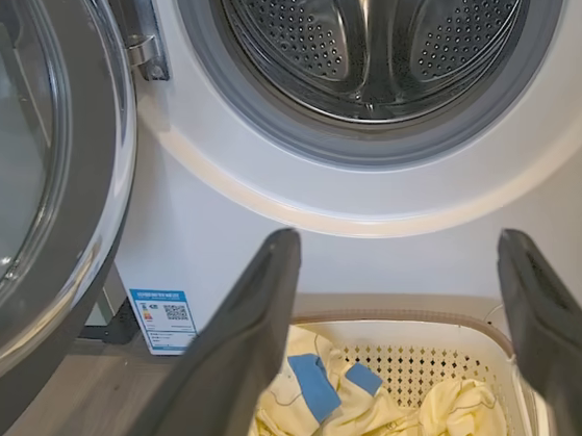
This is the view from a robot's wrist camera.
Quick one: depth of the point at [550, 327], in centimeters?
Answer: 7 centimeters
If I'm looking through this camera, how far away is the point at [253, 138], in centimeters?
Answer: 53 centimeters
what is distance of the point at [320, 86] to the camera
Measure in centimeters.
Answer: 51 centimeters
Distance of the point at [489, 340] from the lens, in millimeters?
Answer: 532 millimeters
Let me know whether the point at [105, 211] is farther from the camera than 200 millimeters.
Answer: Yes
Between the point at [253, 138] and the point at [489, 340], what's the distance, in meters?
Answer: 0.33 meters
